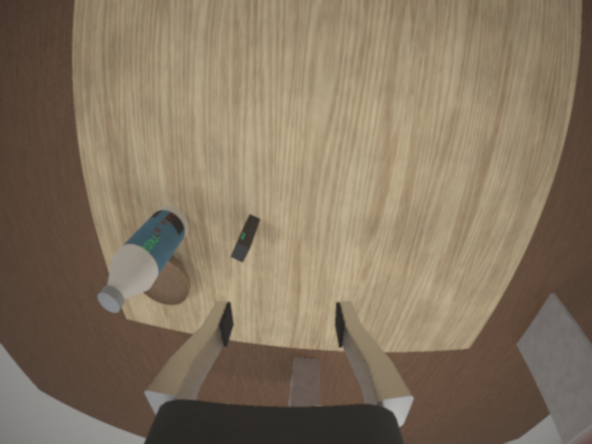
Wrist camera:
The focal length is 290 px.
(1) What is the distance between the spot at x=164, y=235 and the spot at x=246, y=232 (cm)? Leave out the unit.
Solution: 11.3
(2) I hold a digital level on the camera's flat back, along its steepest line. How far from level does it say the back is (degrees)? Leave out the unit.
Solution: 28
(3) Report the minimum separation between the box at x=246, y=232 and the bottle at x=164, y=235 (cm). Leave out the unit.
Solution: 8.8
